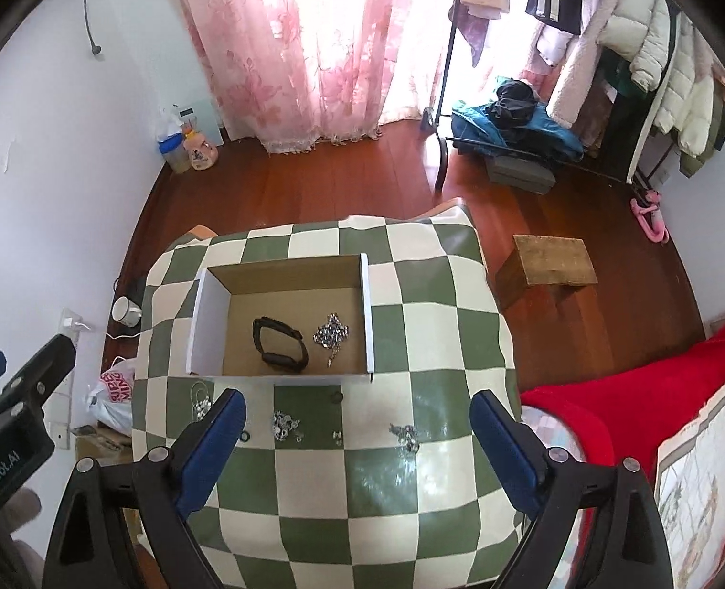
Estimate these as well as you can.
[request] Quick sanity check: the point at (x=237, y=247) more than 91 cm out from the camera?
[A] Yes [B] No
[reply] [B] No
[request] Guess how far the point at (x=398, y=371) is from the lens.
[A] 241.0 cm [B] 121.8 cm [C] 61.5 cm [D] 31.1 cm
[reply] [D] 31.1 cm
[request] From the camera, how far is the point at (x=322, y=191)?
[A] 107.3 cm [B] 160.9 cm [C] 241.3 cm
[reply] [A] 107.3 cm
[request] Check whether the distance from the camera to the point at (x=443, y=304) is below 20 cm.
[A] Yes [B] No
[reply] [B] No
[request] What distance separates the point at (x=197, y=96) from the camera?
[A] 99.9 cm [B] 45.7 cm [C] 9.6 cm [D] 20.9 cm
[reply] [A] 99.9 cm
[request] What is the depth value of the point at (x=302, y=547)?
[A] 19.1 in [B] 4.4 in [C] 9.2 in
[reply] [C] 9.2 in
